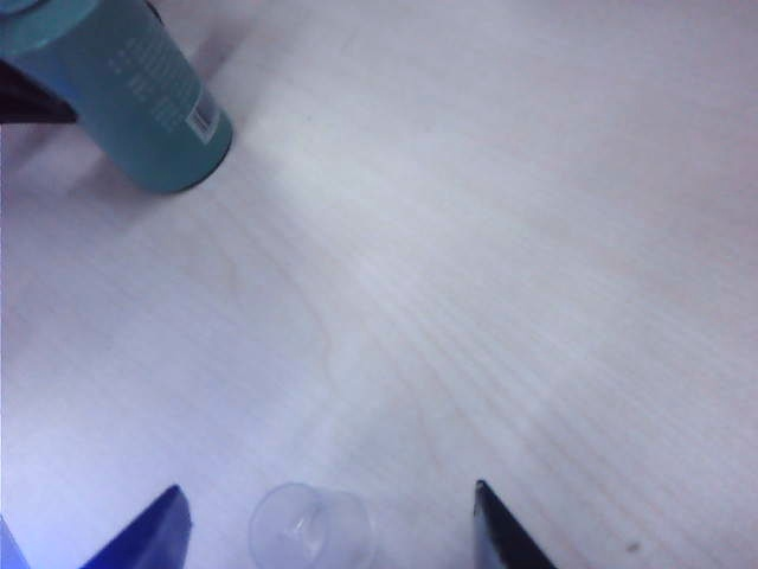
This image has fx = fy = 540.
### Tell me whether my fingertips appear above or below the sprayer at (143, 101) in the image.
below

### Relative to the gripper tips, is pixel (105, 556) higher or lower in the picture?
lower

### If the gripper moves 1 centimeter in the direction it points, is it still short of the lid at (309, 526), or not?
yes

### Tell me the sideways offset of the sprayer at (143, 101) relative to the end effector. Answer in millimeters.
72 left

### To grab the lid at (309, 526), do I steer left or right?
left

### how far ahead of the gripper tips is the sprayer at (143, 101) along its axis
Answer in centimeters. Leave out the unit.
11.8

